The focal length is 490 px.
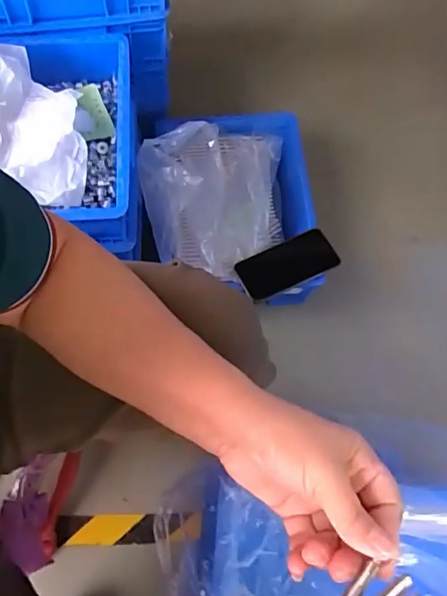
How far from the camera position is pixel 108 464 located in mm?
804

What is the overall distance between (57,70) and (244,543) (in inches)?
27.35

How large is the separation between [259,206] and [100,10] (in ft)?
1.24

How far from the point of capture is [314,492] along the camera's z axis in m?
0.31

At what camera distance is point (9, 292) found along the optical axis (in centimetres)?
32.2

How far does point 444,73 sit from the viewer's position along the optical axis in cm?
136.8

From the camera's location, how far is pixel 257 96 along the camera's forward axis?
1400 mm

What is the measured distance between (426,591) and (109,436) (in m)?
0.48

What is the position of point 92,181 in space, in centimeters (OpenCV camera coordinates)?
(-19.3, -16.9, 66.9)

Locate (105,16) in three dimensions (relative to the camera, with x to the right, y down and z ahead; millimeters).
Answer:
(-177, -410, 668)

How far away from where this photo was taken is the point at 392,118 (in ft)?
4.71

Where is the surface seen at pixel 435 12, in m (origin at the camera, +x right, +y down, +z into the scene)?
(0.518, -0.722, 1.253)

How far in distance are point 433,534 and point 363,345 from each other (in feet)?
1.63

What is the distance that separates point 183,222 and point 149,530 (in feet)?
1.59

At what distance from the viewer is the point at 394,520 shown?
327mm

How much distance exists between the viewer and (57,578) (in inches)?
29.14

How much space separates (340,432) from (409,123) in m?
1.36

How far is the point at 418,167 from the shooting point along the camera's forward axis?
5.146ft
